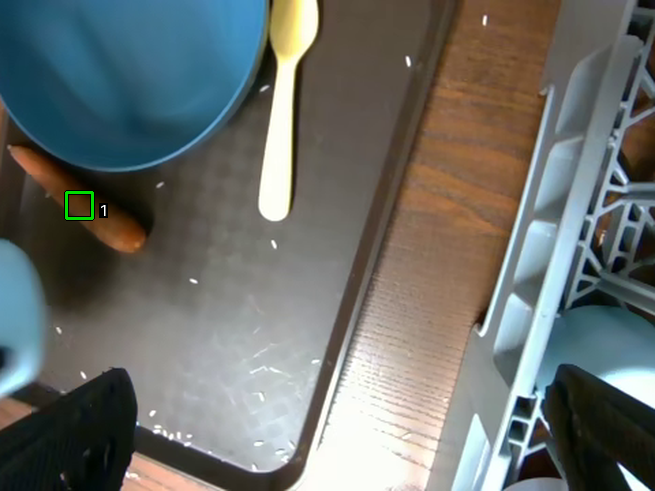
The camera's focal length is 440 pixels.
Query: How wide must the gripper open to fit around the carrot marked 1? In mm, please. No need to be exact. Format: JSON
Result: {"result_mm": 25}
